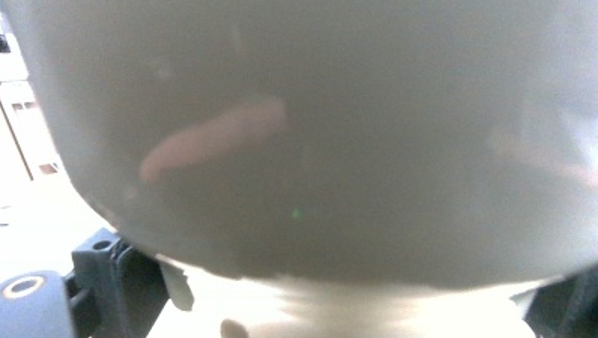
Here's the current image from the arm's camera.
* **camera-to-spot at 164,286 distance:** 8.5 centimetres.
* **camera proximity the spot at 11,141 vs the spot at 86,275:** The spot at 86,275.
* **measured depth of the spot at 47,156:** 143.2 centimetres.
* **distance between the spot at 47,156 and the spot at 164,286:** 171.8 centimetres.
